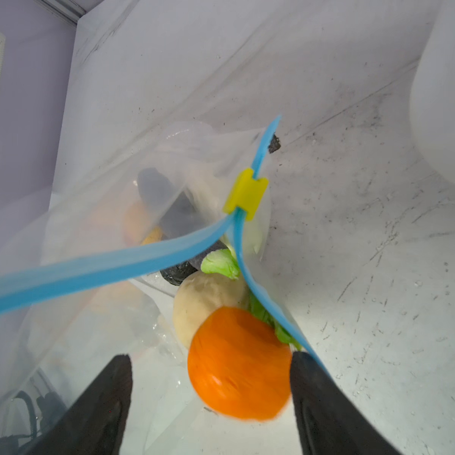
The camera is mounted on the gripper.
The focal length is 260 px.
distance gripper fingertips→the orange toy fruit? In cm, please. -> 5
